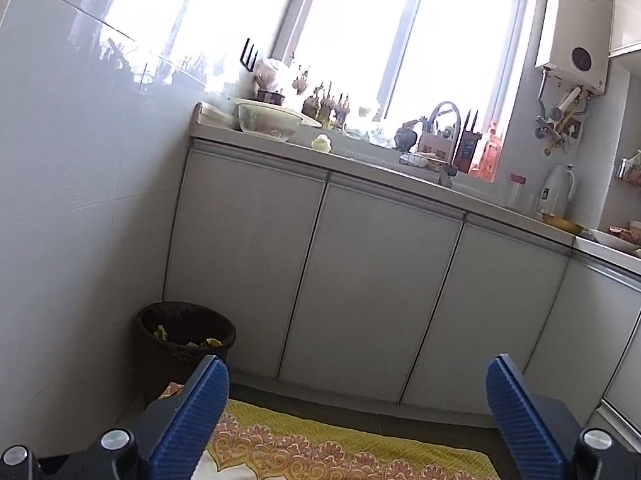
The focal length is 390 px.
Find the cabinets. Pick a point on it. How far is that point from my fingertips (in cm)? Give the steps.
Where the fingertips would meet: at (358, 361), depth: about 13.1 cm
Cabinets: at (372, 289), depth: about 110.7 cm
Forward = object depth - fingertip depth = 110.7 - 13.1 = 97.6 cm
Right of the fingertips: about 3.9 cm
Down from the fingertips: about 5.0 cm
Distance = sqrt(forward^2 + right^2 + down^2) = sqrt(97.6^2 + 3.9^2 + 5.0^2) = 97.8 cm
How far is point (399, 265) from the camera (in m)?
1.10
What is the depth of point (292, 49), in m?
1.54
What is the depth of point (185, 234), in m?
1.02
